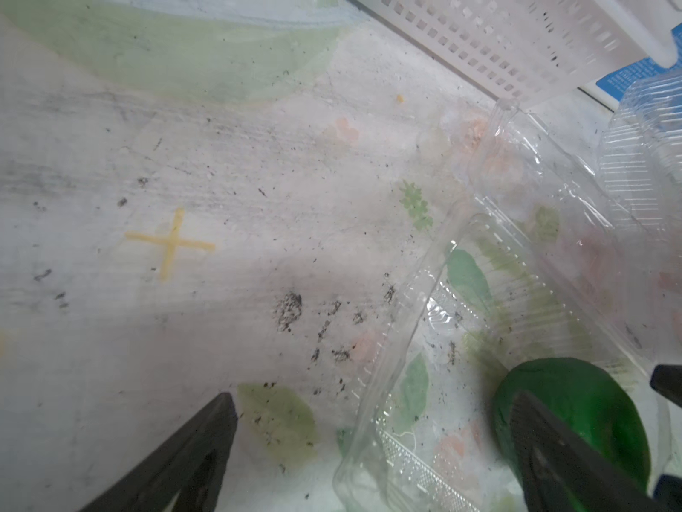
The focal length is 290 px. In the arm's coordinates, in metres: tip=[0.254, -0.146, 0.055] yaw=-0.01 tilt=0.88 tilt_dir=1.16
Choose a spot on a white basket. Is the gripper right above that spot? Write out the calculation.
White basket: pixel (532, 48)
Going straight down, the gripper lands at: (332, 392)
Error right in the picture ~ 0.128 m
Error up in the picture ~ 0.216 m
Picture right, in the arm's axes = (cos(yaw), sin(yaw)) = (cos(-0.01), sin(-0.01)) = (1.000, -0.010)
Picture up, in the arm's axes = (-sin(yaw), cos(yaw)) = (0.010, 1.000)
Move = error right * picture right + error up * picture up = 0.128 * (1.000, -0.010) + 0.216 * (0.010, 1.000) = (0.130, 0.215) m
New position = tip + move = (0.254, -0.146) + (0.130, 0.215) = (0.384, 0.069) m
Length of the move = sqrt(0.130**2 + 0.215**2) = 0.251 m
Lined up (within 0.02 m)? 0.251 >= 0.02, so no
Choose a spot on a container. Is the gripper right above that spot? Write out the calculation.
Container: pixel (512, 294)
Going straight down, the gripper lands at: (332, 392)
Error right in the picture ~ 0.135 m
Error up in the picture ~ 0.054 m
Picture right, in the arm's axes = (cos(yaw), sin(yaw)) = (cos(-0.01), sin(-0.01)) = (1.000, -0.010)
Picture up, in the arm's axes = (-sin(yaw), cos(yaw)) = (0.010, 1.000)
Move = error right * picture right + error up * picture up = 0.135 * (1.000, -0.010) + 0.054 * (0.010, 1.000) = (0.136, 0.053) m
New position = tip + move = (0.254, -0.146) + (0.136, 0.053) = (0.390, -0.093) m
Length of the move = sqrt(0.136**2 + 0.053**2) = 0.146 m
Lined up (within 0.02 m)? 0.146 >= 0.02, so no
